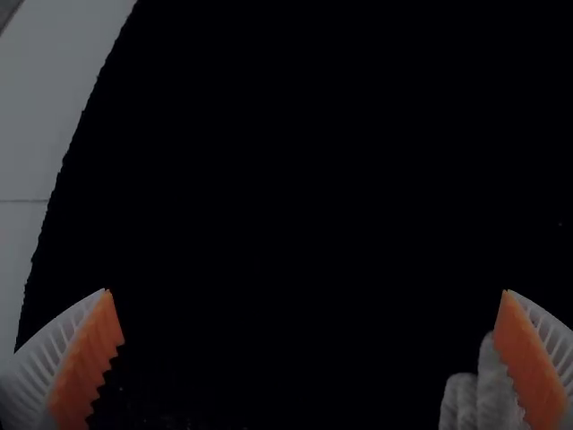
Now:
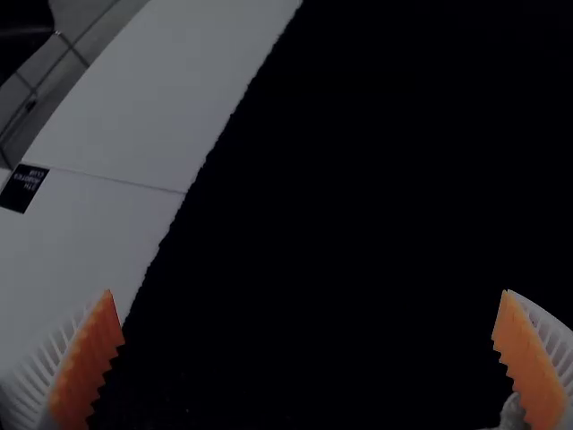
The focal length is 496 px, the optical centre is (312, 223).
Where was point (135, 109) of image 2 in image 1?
[6, 125]
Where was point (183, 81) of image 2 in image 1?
[44, 85]
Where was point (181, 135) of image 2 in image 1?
[44, 142]
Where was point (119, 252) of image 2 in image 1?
[5, 272]
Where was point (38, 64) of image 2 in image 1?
out of view
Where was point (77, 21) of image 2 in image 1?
out of view
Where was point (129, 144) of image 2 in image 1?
[3, 162]
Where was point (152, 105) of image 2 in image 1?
[19, 117]
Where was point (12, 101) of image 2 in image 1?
out of view
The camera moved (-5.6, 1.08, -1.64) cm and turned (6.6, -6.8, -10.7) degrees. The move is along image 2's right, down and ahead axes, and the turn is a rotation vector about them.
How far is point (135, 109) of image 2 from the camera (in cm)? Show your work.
Same point in image 1: (6, 125)
Lens distortion: too large to triangulate
Depth by eye ≈ 41.0 cm
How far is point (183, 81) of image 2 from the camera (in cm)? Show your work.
Same point in image 1: (44, 85)
Lens distortion: too large to triangulate
Depth by eye ≈ 42.5 cm
